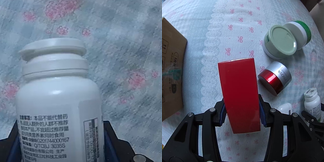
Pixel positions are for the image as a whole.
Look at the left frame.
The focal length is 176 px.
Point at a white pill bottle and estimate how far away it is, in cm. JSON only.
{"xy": [61, 128], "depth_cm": 8.0}
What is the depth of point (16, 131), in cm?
10.3
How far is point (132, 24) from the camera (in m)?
0.13
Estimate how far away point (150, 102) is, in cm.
13.3
